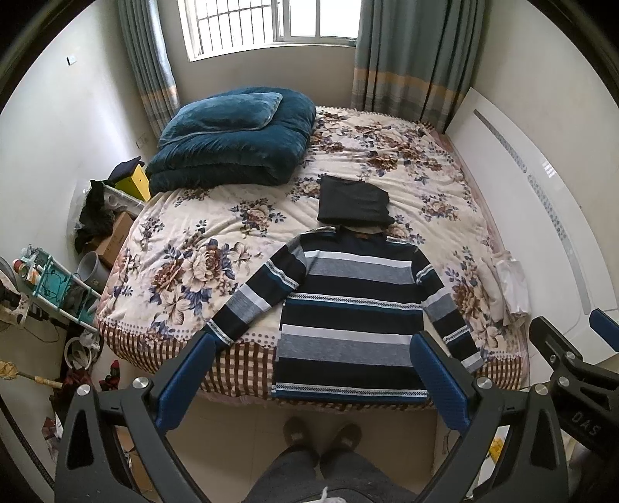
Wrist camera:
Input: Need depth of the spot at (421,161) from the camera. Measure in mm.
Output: 1225
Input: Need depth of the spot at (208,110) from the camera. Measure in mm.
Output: 1074
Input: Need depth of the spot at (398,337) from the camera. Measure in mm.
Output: 759
